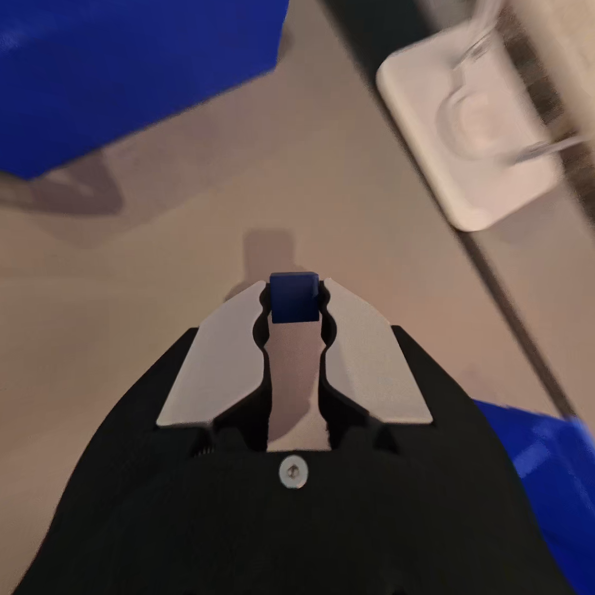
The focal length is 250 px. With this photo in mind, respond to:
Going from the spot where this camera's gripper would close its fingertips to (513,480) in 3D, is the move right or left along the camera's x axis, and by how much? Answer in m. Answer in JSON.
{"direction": "right", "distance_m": 0.047}

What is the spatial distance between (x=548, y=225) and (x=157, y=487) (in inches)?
17.85

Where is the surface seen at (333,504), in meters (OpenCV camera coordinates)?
(0.007, 0.038, 0.046)

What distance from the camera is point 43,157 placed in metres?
0.21

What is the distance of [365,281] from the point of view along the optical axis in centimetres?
27.1

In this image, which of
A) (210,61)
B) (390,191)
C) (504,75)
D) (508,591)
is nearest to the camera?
(508,591)

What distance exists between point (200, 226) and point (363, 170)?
0.610 ft

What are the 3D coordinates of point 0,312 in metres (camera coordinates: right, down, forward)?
(-0.256, 0.013, 0.215)

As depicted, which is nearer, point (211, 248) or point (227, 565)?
point (227, 565)

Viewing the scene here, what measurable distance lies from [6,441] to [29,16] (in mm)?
300

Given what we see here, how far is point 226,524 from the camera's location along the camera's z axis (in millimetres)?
43

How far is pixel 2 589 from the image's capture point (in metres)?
0.20

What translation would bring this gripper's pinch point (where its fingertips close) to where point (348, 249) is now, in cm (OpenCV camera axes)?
(5.6, -4.6, 12.5)

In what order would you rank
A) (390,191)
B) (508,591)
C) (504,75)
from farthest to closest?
(504,75)
(390,191)
(508,591)

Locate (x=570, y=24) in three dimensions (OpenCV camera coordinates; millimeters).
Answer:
(164, -165, 150)

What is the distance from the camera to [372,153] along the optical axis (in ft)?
0.92

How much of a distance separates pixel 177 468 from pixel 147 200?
25.8cm

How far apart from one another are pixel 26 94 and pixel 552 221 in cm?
52.5

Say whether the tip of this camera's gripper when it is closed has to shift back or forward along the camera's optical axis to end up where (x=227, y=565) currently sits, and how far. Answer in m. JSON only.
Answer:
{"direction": "back", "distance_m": 0.106}

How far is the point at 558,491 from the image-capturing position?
228mm

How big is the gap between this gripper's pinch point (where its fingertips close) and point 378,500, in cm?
11.0

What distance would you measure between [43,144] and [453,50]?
0.44 metres

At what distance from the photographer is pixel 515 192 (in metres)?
0.30

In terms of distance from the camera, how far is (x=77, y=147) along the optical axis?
0.723 feet

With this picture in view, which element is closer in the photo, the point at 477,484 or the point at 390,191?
the point at 477,484

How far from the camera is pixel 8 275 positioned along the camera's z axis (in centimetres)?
21.8

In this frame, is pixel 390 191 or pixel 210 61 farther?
pixel 390 191
